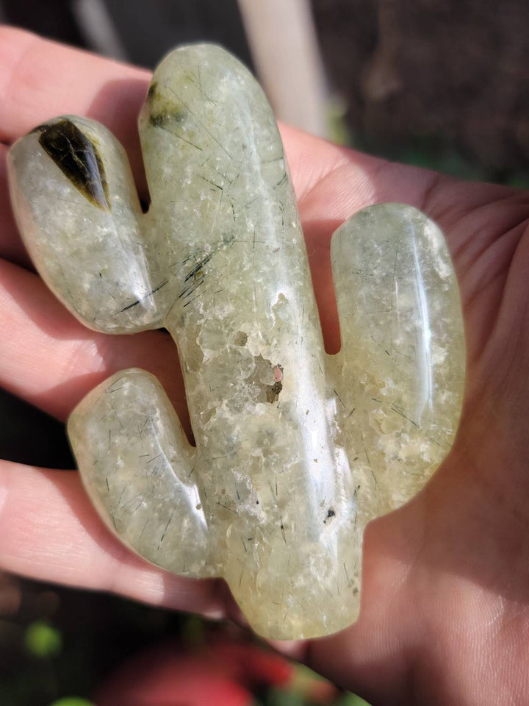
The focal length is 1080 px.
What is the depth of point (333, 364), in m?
0.159
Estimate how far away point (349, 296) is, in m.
0.157
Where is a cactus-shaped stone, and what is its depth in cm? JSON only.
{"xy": [243, 346], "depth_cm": 15.5}
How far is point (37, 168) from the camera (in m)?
0.154
